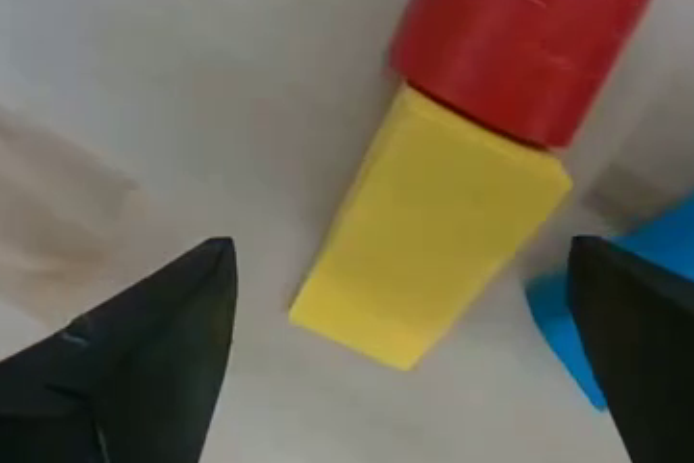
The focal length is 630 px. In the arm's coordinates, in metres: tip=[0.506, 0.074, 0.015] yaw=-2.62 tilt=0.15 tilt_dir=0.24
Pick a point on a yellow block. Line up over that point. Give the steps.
Yellow block: at (423, 229)
Where the gripper would land: (421, 262)
Offset right in the picture: about 0.000 m
Offset up in the picture: about 0.007 m
Picture right, in the arm's axes = (cos(yaw), sin(yaw)) = (cos(-2.62), sin(-2.62)) = (-0.867, -0.498)
Picture up, in the arm's axes = (-sin(yaw), cos(yaw)) = (0.498, -0.867)
Move = offset right * picture right + offset up * picture up = 0.000 * (-0.867, -0.498) + 0.007 * (0.498, -0.867) = (0.003, -0.006) m
Target = tip + move = (0.506, 0.074) + (0.003, -0.006) = (0.509, 0.068) m
Distance to move = sqrt(0.003^2 + (-0.006)^2) = 0.007 m
Already lined up (within 0.02 m)? 0.007 < 0.02, so yes
